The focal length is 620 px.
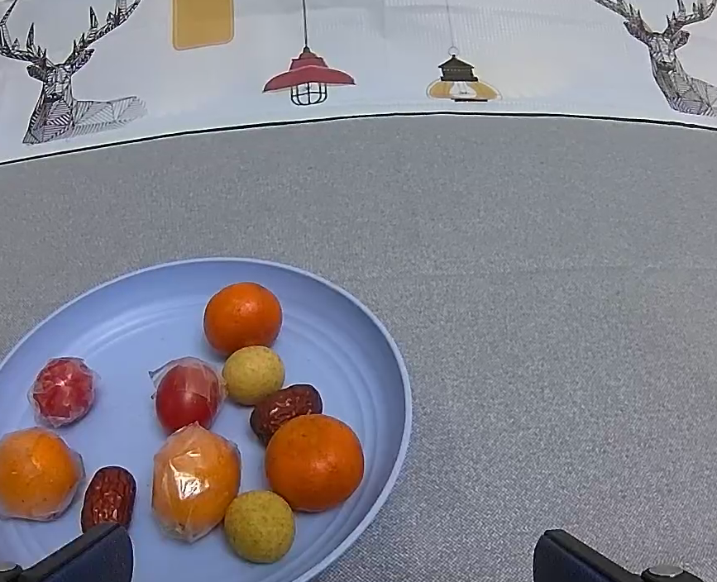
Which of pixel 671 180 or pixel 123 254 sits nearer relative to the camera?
pixel 123 254

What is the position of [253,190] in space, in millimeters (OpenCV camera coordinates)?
(-73, -72, 432)

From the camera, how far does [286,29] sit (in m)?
0.567

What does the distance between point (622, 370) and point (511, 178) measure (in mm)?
189

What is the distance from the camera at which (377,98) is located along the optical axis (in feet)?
1.763

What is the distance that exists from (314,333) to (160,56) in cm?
40.6

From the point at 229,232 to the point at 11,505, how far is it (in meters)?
0.226

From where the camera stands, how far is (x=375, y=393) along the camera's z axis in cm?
27.0

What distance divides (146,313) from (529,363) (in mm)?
200

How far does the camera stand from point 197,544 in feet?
0.725

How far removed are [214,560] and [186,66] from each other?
48.7 centimetres

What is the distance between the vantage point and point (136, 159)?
482mm

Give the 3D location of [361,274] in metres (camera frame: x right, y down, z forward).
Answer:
(0.002, -0.009, 0.355)

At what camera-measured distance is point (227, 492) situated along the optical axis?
8.62 inches

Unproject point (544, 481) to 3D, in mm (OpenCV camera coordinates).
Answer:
(79, 78, 245)

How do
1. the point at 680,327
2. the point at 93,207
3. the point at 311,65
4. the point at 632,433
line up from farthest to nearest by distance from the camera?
1. the point at 311,65
2. the point at 93,207
3. the point at 680,327
4. the point at 632,433

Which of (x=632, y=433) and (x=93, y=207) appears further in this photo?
(x=93, y=207)

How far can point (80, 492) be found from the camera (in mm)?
237

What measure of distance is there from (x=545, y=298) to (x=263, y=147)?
0.848 ft

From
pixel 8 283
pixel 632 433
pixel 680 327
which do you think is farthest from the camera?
pixel 8 283

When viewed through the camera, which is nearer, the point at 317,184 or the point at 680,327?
the point at 680,327

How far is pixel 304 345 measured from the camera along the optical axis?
0.299 metres

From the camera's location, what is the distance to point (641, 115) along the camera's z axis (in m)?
0.532
